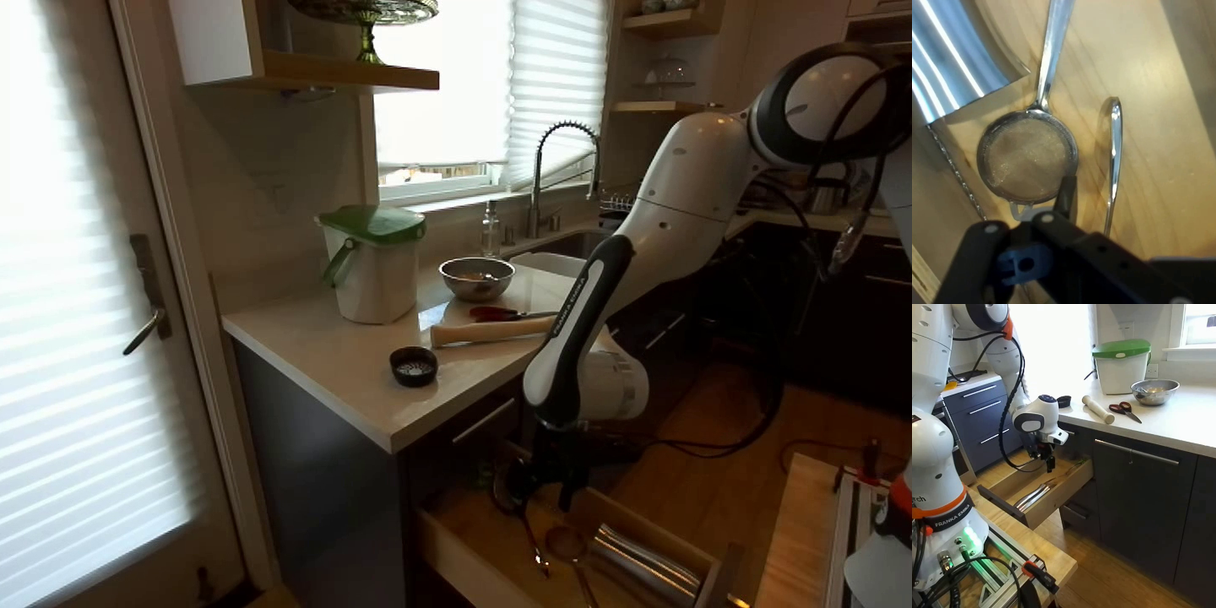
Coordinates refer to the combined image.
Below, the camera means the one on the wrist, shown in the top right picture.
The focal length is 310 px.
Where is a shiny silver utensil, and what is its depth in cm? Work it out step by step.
Pixel: (1115, 156)
Edge pixels: (1112, 222), (1116, 97)
Apparent size = √((1116 - 1112)² + (222 - 97)²) = 125 px
True size ≈ 11.0 cm
Depth = focal length × true size / apparent size = 310 × 11.0 / 125 = 27.3 cm
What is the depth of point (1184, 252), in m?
0.302
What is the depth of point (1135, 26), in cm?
24.2
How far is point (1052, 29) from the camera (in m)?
0.226
